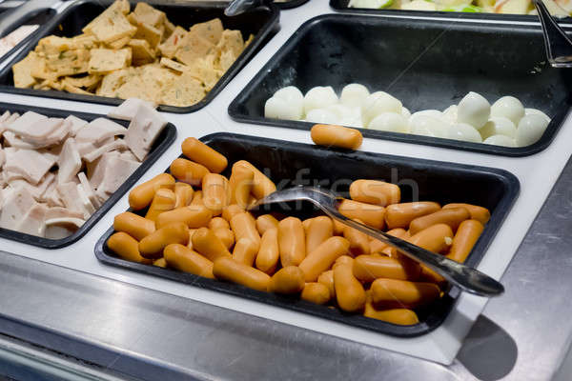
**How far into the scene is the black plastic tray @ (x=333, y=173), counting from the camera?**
The distance between the camera and the black plastic tray @ (x=333, y=173) comes out to 843mm.

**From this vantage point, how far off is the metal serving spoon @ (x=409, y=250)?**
Seen from the camera, the metal serving spoon @ (x=409, y=250) lies at a depth of 660mm.

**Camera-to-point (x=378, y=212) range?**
The camera depth at point (x=378, y=212) is 768mm.

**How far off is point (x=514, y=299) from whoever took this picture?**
The range from the camera to point (x=514, y=299) is 638mm.

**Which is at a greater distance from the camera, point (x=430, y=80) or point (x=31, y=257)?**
Looking at point (x=430, y=80) and point (x=31, y=257), the one further back is point (x=430, y=80).

